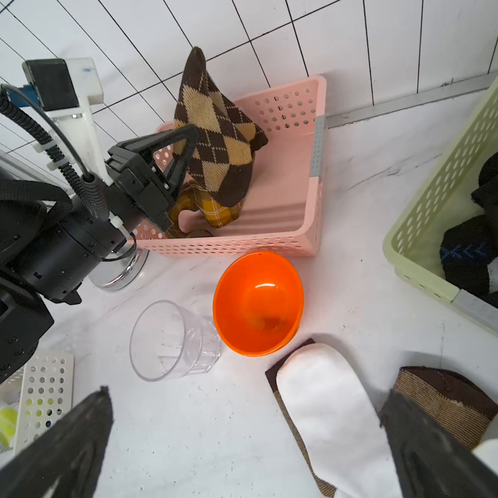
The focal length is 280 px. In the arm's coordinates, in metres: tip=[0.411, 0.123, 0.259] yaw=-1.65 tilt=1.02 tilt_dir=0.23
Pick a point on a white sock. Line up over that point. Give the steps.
White sock: at (327, 401)
Where the gripper would land: (351, 408)
Error right in the picture ≈ -0.024 m
Error up in the picture ≈ 0.005 m
Picture right, in the arm's axes = (cos(yaw), sin(yaw)) = (cos(-1.65), sin(-1.65)) = (-0.079, -0.997)
Picture up, in the arm's axes = (-sin(yaw), cos(yaw)) = (0.997, -0.079)
Move = error right · picture right + error up · picture up = -0.024 · (-0.079, -0.997) + 0.005 · (0.997, -0.079) = (0.007, 0.024) m
Target = tip + move = (0.411, 0.123) + (0.007, 0.024) = (0.418, 0.147) m
Distance to move = √(0.007² + 0.024²) = 0.025 m
Lined up already (within 0.02 m)? 0.025 ≥ 0.02, so no
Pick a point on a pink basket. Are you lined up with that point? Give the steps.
Pink basket: at (277, 223)
Where the gripper would land: (351, 408)
Error right in the picture ≈ -0.068 m
Error up in the picture ≈ 0.218 m
Picture right, in the arm's axes = (cos(yaw), sin(yaw)) = (cos(-1.65), sin(-1.65)) = (-0.079, -0.997)
Picture up, in the arm's axes = (-sin(yaw), cos(yaw)) = (0.997, -0.079)
Move = error right · picture right + error up · picture up = -0.068 · (-0.079, -0.997) + 0.218 · (0.997, -0.079) = (0.223, 0.051) m
Target = tip + move = (0.411, 0.123) + (0.223, 0.051) = (0.634, 0.174) m
Distance to move = √(0.223² + 0.051²) = 0.229 m
Lined up (within 0.02 m)? 0.229 ≥ 0.02, so no
